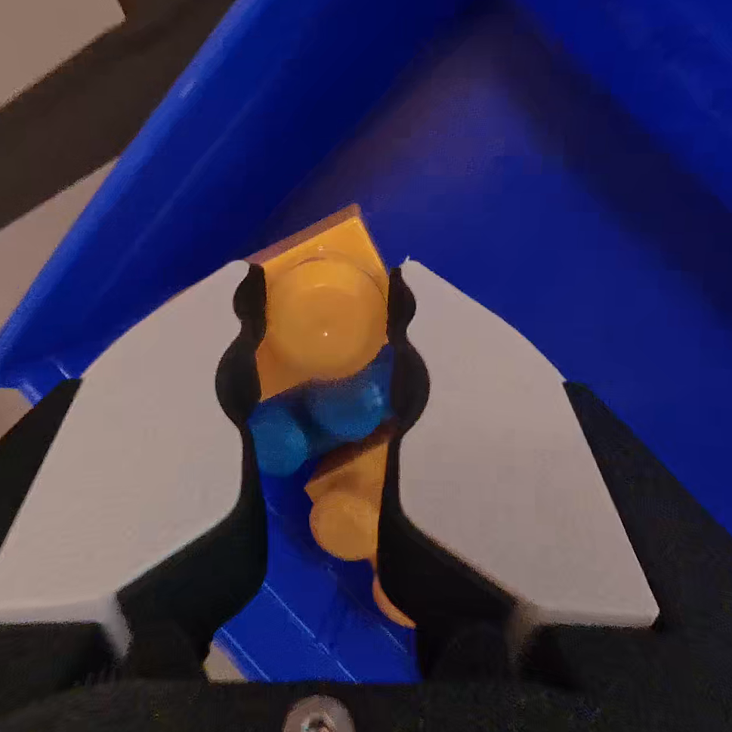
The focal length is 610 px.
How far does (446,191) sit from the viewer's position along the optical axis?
23.5 cm

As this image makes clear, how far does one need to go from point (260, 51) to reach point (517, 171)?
0.12m

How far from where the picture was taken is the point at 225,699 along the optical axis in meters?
0.05

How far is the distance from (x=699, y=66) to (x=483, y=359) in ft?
0.38

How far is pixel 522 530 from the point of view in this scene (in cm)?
7.4

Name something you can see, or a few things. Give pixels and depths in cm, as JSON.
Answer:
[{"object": "yellow block", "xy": [322, 317], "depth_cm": 12.9}]

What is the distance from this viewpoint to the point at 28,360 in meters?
0.20

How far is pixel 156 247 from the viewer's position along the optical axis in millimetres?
198

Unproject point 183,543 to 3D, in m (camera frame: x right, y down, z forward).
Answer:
(-0.021, 0.019, 0.068)

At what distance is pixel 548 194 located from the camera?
0.23 m

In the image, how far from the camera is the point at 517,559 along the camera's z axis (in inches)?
2.79

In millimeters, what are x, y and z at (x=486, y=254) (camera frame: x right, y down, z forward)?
(46, -45, 239)

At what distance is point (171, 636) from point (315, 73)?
6.59 inches

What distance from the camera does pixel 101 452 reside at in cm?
7.9
